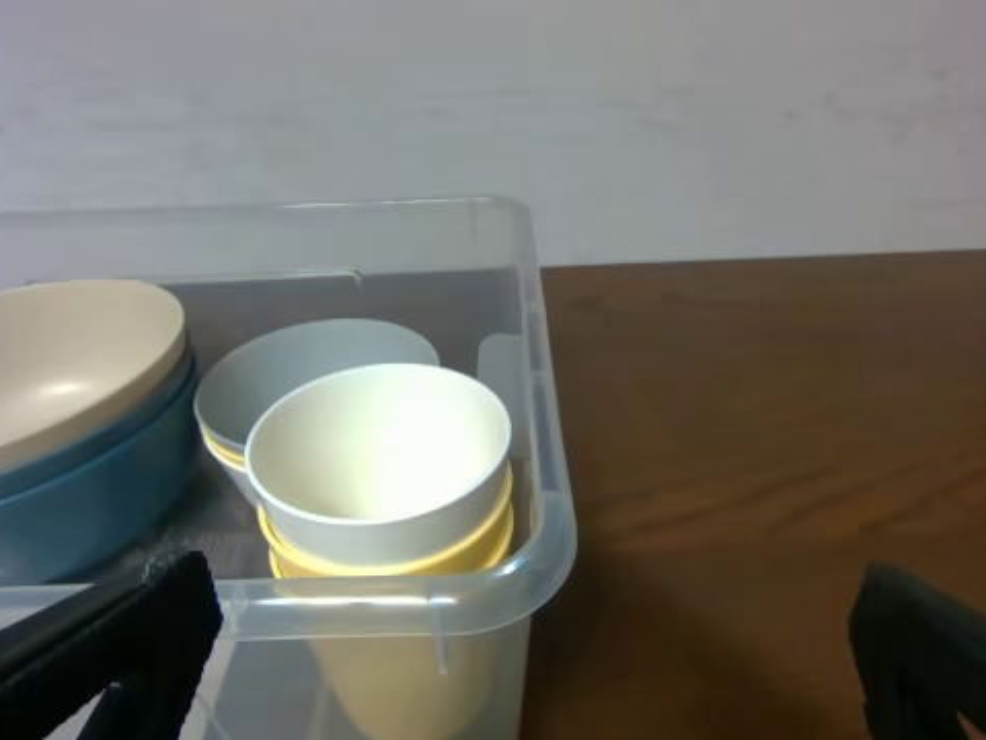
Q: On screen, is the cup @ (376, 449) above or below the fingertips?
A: above
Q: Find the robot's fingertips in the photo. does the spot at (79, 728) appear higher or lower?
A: lower
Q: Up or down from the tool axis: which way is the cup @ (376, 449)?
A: down
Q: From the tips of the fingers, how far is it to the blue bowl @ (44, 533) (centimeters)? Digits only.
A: 27.4
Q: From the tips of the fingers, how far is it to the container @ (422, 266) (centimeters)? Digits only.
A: 30.9
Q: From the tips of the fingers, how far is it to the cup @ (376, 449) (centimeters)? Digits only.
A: 13.9
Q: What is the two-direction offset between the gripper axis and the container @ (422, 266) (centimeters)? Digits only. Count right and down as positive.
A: [-6.1, 3.5]
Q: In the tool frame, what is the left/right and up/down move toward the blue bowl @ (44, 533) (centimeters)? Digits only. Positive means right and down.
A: [-20.2, 10.7]
